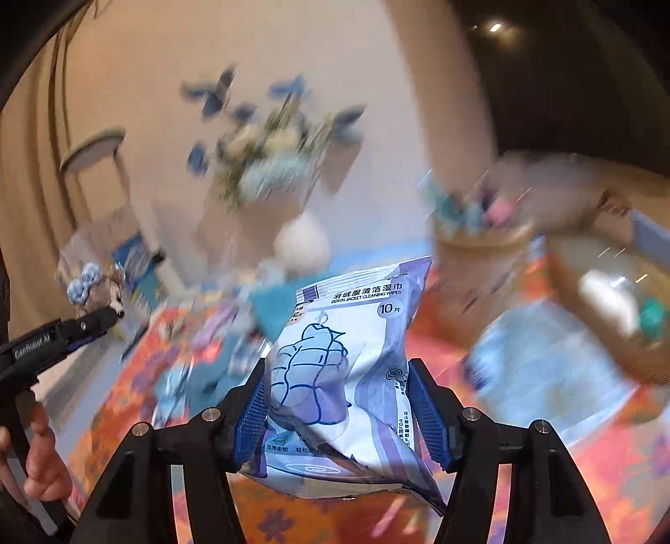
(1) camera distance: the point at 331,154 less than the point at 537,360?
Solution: No
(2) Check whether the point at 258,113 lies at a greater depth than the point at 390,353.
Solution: Yes
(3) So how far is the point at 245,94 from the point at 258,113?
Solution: 5.1cm
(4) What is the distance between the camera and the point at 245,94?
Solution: 34.6cm
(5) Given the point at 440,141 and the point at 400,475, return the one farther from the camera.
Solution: The point at 440,141
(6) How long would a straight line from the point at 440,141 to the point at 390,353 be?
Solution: 43.0cm
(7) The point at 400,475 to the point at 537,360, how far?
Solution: 14.0cm
